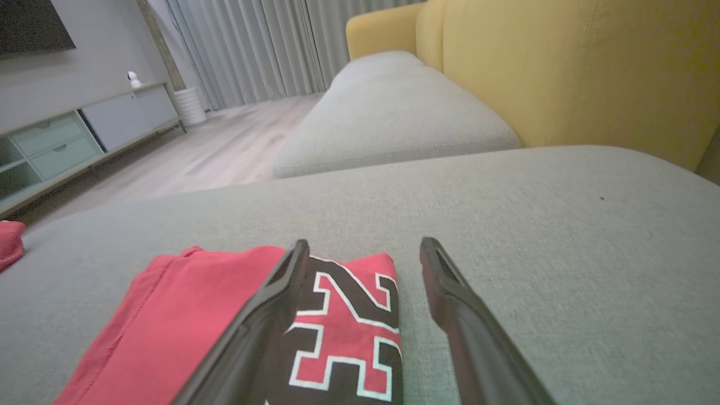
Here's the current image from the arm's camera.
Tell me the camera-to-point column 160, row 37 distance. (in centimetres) 272.7 cm
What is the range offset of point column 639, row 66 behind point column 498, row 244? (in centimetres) 18.0 cm
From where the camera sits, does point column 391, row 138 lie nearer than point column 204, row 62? Yep
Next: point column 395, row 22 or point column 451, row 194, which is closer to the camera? Point column 451, row 194
